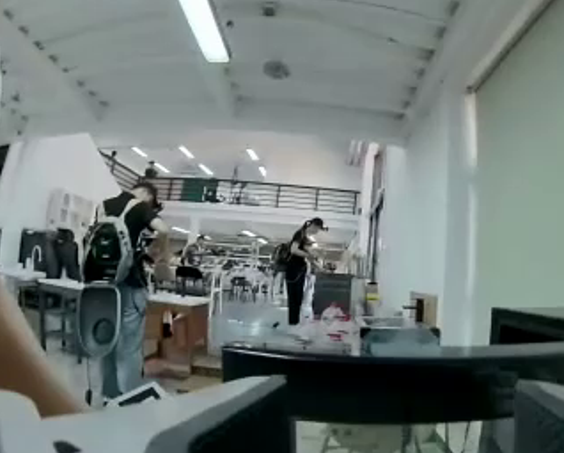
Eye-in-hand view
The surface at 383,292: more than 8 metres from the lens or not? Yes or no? no
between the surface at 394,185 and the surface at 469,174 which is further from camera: the surface at 394,185
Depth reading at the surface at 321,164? 6.48 metres
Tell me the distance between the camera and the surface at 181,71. 2.61 metres
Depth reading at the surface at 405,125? 2.57 metres
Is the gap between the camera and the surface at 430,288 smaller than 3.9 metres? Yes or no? yes
